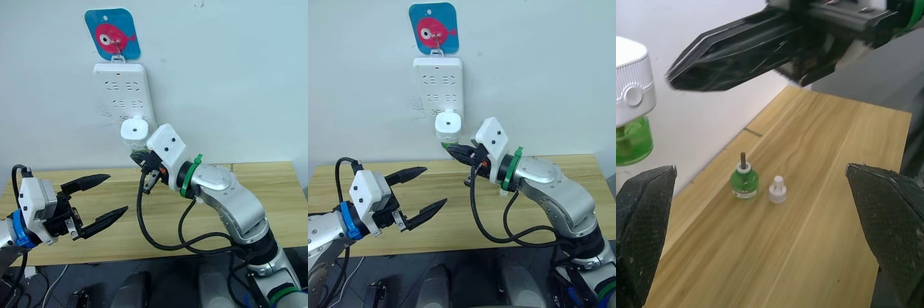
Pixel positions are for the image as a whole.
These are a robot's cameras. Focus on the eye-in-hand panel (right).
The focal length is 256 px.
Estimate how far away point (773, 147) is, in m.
0.490
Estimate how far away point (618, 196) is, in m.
0.070
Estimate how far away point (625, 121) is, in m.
0.167
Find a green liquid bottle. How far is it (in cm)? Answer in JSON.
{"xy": [621, 140], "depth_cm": 18.6}
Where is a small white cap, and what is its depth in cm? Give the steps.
Pixel: (777, 190)
Opposite edges: (777, 175), (777, 202)
Size in pixels = 202 - 175 = 27 px
True size ≈ 4.3 cm
Depth = focal length * true size / size in pixels = 256 * 4.3 / 27 = 40.8 cm
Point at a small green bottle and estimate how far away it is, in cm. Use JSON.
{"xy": [743, 182], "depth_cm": 38.7}
